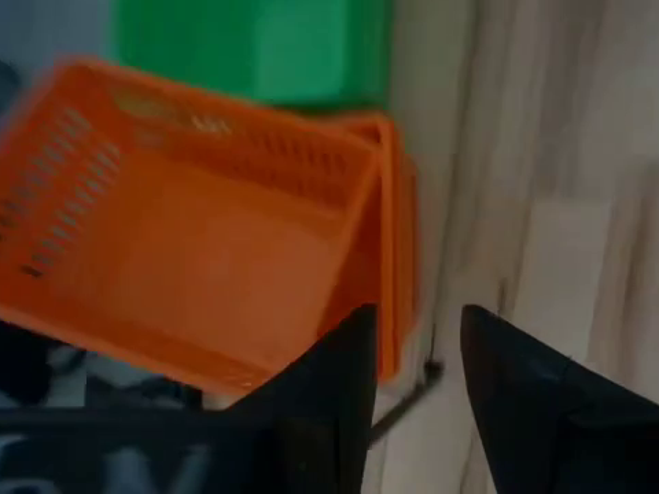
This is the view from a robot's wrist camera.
Q1. If only the left half of the picture were blacked out, would the orange basket at x=165, y=231 be mostly blacked out too?
A) no
B) yes
A1. B)

Q2. If you ran np.fliplr on the photo, which side would the green basket at x=207, y=32 appear on, right or left?
A) left
B) right
A2. B)

Q3. If this photo were printed across a two-page spread, which page would the green basket at x=207, y=32 be on, right or left?
A) right
B) left
A3. B)

